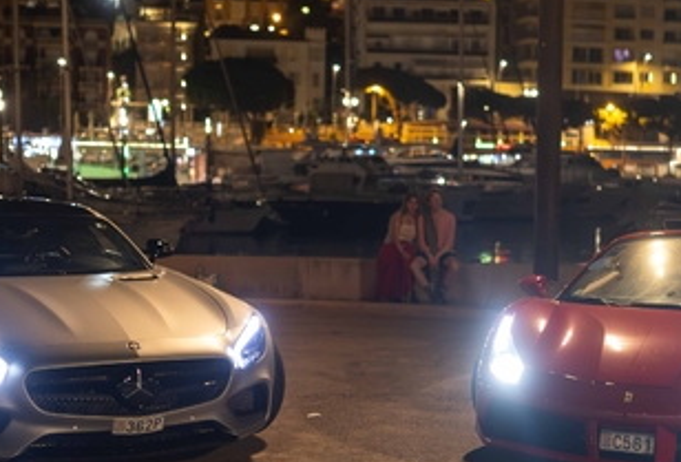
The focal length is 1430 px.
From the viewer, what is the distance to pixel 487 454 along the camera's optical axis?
8.31 meters

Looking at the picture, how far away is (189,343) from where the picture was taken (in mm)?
7769

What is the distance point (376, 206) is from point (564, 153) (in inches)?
650

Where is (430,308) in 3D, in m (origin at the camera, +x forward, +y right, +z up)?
(15.87, 1.00, -0.86)

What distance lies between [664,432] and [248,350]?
243 centimetres

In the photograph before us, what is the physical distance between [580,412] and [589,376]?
21cm

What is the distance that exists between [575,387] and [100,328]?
101 inches

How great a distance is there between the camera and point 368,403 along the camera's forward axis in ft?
32.8

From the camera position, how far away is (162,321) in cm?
792

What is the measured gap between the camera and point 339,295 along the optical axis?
1729 cm

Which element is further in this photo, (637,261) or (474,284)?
(474,284)

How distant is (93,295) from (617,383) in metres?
3.04

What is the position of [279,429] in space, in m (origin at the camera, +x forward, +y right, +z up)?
(9.02, -0.39, -1.26)

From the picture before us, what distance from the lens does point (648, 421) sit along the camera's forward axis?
6.96m

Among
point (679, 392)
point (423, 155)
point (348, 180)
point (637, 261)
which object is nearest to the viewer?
point (679, 392)

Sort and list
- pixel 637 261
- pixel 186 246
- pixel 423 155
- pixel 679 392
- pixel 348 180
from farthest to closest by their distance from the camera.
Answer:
1. pixel 423 155
2. pixel 348 180
3. pixel 186 246
4. pixel 637 261
5. pixel 679 392

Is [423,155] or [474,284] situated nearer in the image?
[474,284]

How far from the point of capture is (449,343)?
1321 centimetres

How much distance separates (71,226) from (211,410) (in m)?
2.36

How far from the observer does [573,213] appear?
193 feet

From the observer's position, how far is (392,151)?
7454cm

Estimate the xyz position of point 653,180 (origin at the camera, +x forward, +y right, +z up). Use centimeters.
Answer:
(6463, 1419, 231)
